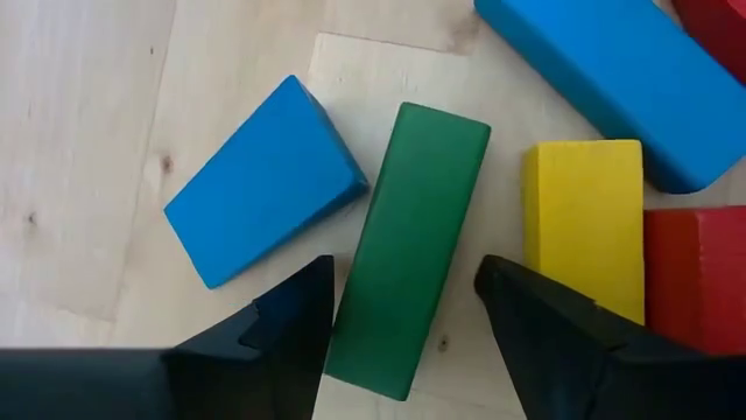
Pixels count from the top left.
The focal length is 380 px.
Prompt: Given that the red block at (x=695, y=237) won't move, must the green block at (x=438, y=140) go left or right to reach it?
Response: Right

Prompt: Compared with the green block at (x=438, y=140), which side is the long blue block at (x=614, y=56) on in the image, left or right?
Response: Right

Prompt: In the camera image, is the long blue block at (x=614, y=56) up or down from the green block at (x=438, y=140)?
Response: Up

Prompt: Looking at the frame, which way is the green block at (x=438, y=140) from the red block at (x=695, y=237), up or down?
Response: Up

